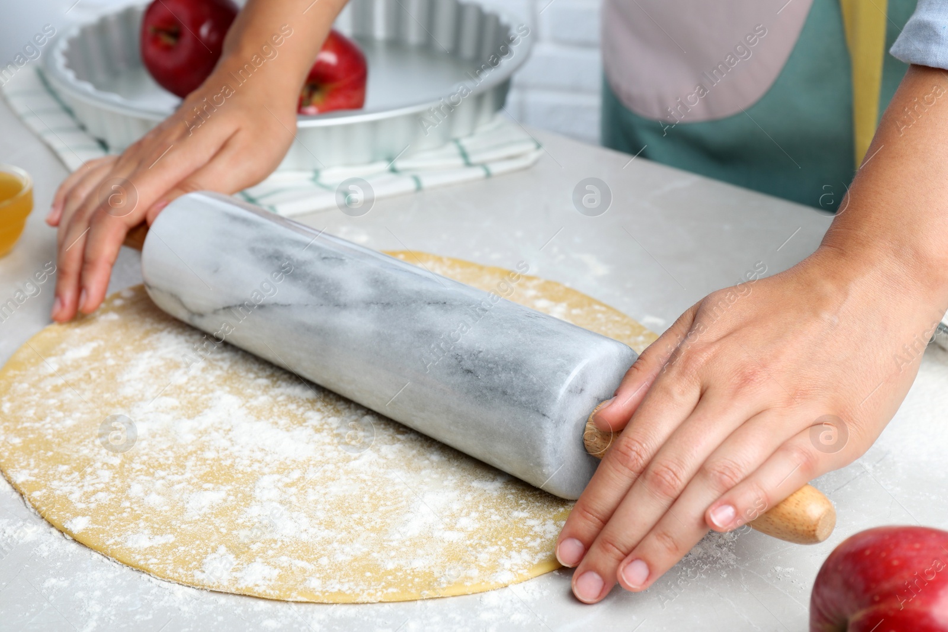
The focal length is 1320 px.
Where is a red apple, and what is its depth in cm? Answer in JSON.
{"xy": [335, 77], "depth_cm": 95.0}
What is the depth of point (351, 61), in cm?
95.3
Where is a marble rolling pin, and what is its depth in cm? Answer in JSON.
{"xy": [393, 334], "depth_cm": 63.6}
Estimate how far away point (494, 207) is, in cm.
90.2
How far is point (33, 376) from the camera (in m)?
0.698
